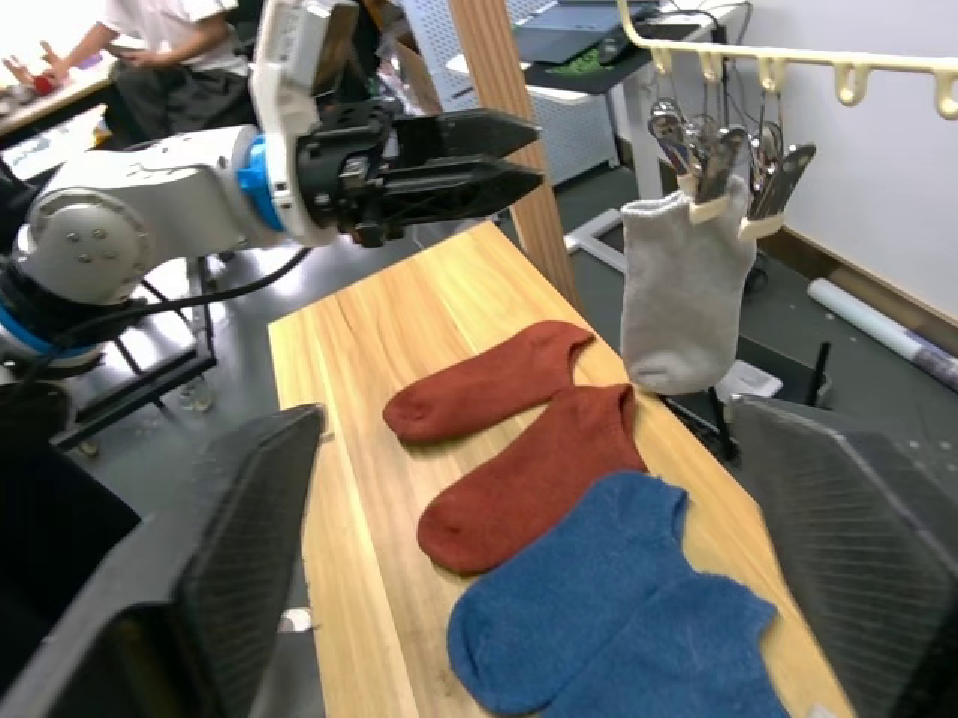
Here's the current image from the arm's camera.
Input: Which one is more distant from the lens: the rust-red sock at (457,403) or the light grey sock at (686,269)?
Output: rust-red sock
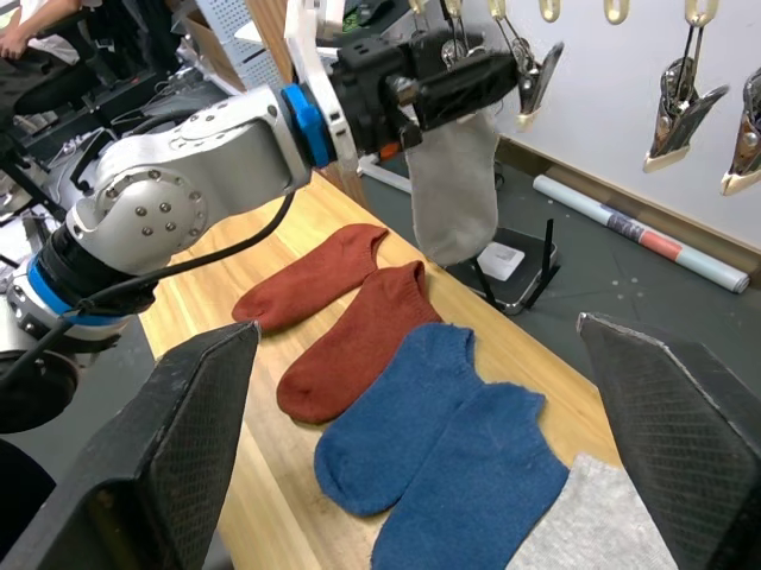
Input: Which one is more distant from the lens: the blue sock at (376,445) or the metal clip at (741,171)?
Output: blue sock
